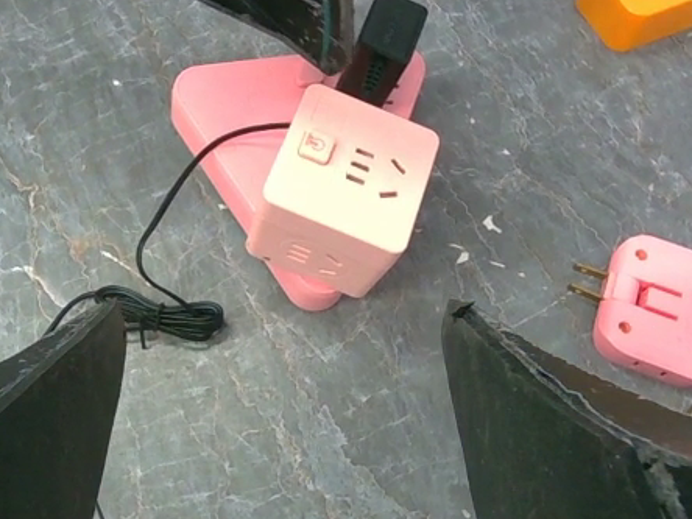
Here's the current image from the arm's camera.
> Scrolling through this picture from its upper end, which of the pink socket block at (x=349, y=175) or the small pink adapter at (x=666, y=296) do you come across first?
The pink socket block
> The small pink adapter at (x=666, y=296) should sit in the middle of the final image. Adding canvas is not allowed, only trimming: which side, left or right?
Left
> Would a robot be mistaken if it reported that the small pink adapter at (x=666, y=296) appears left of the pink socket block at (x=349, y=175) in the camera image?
Yes
